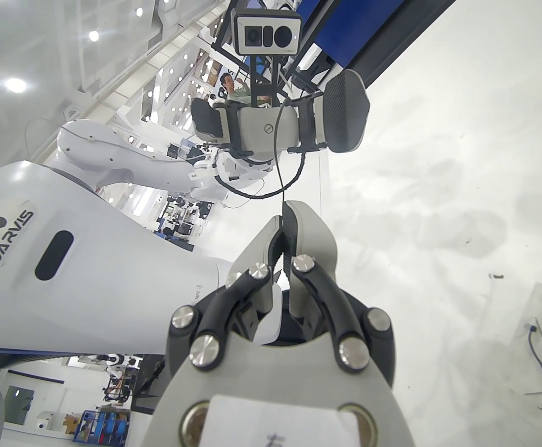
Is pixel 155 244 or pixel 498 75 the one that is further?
pixel 155 244

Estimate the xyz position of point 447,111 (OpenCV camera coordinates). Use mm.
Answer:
(238, -149, 284)

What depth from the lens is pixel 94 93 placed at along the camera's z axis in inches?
160.65

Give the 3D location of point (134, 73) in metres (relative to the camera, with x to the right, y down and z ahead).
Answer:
(-3.607, -3.441, 4.546)

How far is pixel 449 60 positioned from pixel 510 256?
1.043ft

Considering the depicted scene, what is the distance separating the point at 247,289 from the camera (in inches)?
3.30

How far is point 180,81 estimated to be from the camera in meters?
5.490

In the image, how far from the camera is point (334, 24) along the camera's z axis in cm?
113.3

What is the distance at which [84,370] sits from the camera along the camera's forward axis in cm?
326.9

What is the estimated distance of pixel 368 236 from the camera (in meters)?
0.325

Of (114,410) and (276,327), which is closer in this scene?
(276,327)

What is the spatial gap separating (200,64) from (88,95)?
3136mm

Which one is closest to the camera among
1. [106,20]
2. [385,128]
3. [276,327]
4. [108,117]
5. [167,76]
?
[385,128]

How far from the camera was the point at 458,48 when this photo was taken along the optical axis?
30.0cm

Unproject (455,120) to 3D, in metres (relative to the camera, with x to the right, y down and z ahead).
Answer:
(0.238, -0.129, 0.270)

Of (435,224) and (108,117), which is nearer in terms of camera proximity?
(435,224)

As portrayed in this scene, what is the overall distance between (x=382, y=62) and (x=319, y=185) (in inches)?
37.98

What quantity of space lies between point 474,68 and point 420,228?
24.4 cm

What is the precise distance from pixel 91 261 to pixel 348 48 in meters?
1.605

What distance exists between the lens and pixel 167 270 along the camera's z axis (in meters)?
0.369

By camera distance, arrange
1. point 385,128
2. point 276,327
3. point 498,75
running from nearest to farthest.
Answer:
point 498,75 → point 385,128 → point 276,327

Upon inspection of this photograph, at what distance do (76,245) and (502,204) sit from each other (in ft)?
1.733

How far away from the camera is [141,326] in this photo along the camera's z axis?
1.042 ft
